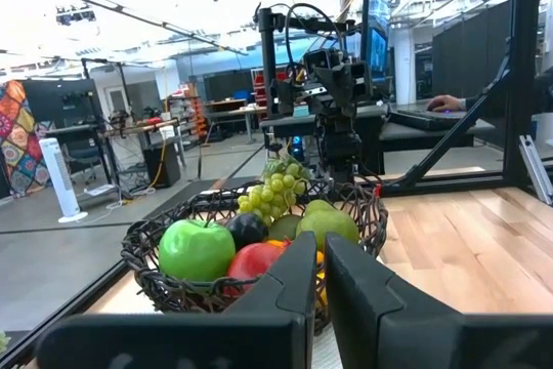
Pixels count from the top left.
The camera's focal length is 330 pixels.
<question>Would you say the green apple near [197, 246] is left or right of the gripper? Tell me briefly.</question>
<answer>Left.</answer>
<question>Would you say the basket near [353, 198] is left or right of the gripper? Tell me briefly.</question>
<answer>Right.</answer>
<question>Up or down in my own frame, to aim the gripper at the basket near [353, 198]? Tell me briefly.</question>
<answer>Move down.</answer>
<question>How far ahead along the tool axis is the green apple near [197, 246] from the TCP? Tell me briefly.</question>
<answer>15.5 centimeters more.</answer>
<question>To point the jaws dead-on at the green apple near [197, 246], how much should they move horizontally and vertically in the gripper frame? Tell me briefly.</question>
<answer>It's 9.1 centimeters left and 9.0 centimeters down.</answer>
